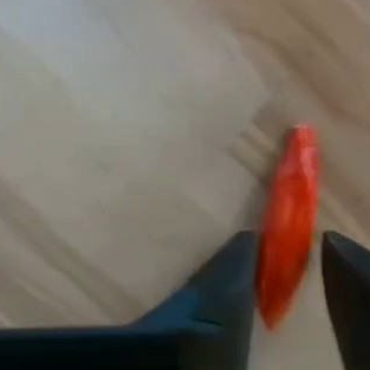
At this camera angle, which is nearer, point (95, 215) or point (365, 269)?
point (365, 269)

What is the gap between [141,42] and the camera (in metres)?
0.112

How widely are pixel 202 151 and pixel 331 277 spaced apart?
0.050 m

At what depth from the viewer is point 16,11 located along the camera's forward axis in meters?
0.117

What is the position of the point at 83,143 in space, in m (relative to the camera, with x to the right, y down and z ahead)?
(-0.028, -0.012, 0.118)

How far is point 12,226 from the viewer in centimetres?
12.4

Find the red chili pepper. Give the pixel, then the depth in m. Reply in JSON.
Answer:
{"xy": [286, 223], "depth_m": 0.099}

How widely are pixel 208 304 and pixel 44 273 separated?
0.075 m

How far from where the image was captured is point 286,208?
9.9cm

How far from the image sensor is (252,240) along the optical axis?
0.309ft

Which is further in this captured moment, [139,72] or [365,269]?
[139,72]

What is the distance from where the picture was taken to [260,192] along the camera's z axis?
0.360 feet

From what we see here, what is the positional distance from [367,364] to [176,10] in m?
0.100

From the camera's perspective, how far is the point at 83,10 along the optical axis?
0.374ft

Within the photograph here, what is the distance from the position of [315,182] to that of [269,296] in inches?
1.31

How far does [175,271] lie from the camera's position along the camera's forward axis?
0.383 ft

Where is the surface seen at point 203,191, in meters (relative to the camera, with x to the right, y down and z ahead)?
(0.006, 0.002, 0.113)
